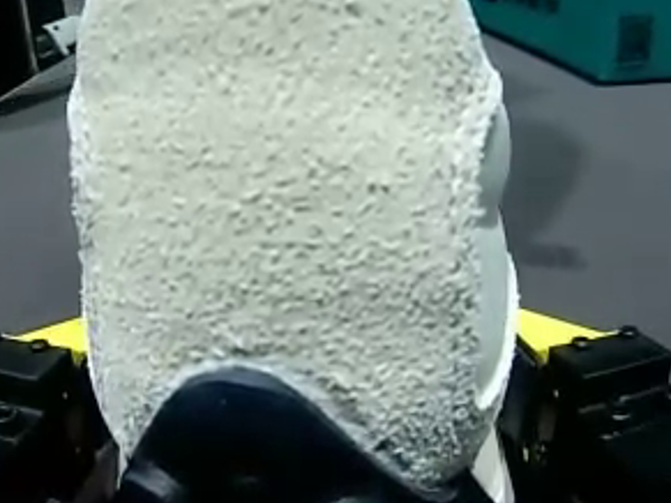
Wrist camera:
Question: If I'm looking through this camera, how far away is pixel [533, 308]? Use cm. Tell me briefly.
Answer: Pixel [533, 308] is at a depth of 16 cm.

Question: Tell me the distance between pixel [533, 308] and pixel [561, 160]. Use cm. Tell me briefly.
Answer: Going straight from pixel [533, 308] to pixel [561, 160] covers 13 cm.

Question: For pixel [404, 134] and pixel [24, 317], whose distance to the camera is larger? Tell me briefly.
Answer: Given pixel [404, 134] and pixel [24, 317], the farther one from the lens is pixel [24, 317].

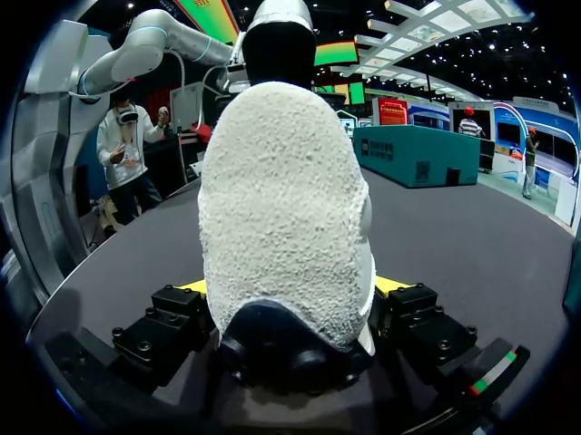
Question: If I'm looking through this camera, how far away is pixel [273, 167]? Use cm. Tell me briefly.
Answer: Pixel [273, 167] is at a depth of 6 cm.

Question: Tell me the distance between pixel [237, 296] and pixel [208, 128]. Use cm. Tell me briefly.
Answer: Going straight from pixel [237, 296] to pixel [208, 128] covers 261 cm.

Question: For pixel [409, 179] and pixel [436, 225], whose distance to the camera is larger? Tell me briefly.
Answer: Given pixel [409, 179] and pixel [436, 225], the farther one from the lens is pixel [409, 179].

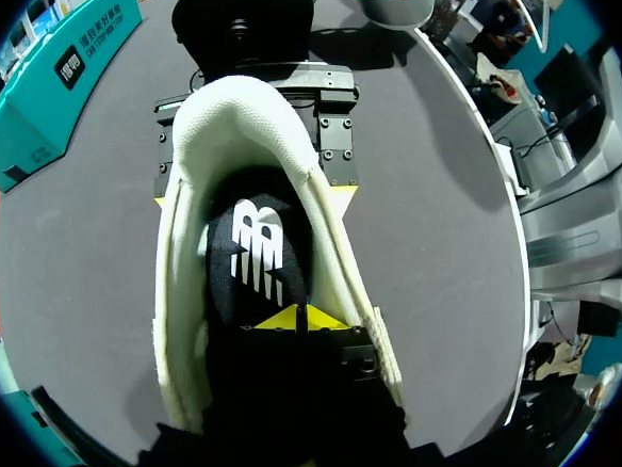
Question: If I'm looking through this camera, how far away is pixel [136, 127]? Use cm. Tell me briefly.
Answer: Pixel [136, 127] is at a depth of 17 cm.

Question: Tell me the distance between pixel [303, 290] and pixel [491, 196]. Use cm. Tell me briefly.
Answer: Going straight from pixel [303, 290] to pixel [491, 196] covers 27 cm.

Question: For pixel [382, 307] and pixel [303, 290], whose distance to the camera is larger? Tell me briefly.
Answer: Given pixel [382, 307] and pixel [303, 290], the farther one from the lens is pixel [382, 307].

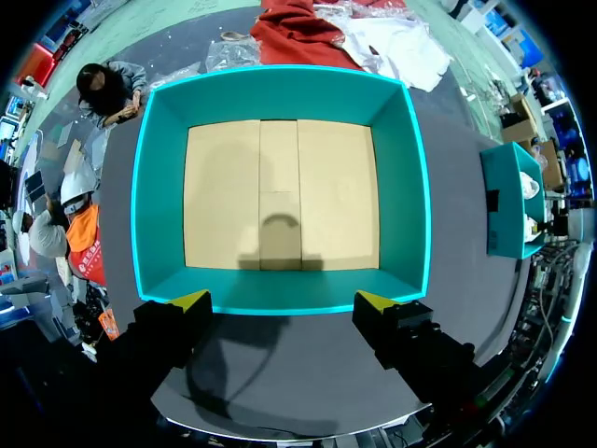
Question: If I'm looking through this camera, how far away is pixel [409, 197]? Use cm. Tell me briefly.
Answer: Pixel [409, 197] is at a depth of 23 cm.

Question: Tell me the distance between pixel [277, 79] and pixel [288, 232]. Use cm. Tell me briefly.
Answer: Going straight from pixel [277, 79] to pixel [288, 232] covers 24 cm.

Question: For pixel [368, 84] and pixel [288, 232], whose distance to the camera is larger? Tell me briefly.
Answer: Given pixel [368, 84] and pixel [288, 232], the farther one from the lens is pixel [288, 232].

